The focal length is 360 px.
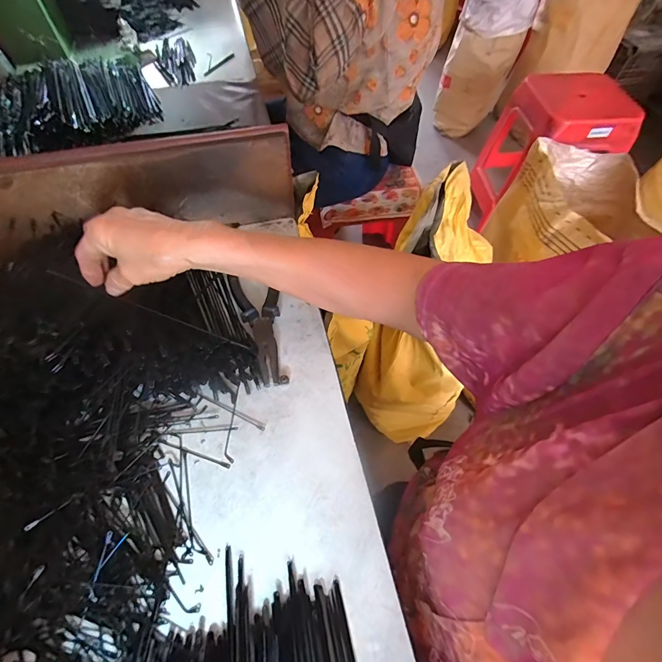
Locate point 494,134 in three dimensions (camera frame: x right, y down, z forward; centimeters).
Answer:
(69.7, -83.9, 155.2)

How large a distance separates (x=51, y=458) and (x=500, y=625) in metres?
0.36

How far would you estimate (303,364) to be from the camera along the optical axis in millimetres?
381

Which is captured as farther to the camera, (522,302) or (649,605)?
(522,302)

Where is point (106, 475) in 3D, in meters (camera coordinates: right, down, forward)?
(-0.195, 0.126, 0.310)

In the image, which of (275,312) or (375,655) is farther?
(275,312)

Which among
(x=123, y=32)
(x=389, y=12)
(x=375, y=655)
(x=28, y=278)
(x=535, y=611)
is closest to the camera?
(x=535, y=611)

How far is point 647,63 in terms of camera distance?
1.60 meters

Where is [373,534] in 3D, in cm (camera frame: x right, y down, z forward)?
(3.6, 17.0, 30.0)

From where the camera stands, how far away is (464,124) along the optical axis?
72.93 inches

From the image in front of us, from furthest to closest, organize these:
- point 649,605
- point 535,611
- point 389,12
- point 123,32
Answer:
point 123,32 → point 389,12 → point 535,611 → point 649,605

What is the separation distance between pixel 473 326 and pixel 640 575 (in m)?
0.16

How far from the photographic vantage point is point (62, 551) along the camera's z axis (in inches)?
11.00

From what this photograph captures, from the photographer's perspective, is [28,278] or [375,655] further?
[28,278]

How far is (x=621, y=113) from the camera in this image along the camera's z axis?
1.11 metres

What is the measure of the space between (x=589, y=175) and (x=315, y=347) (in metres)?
0.78

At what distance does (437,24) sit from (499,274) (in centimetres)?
65.1

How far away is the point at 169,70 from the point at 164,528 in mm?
796

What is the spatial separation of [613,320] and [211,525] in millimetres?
319

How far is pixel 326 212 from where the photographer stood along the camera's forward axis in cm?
92.4

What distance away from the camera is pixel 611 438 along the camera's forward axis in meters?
0.17

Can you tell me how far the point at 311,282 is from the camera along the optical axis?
0.32 meters

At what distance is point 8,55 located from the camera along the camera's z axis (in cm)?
63.5
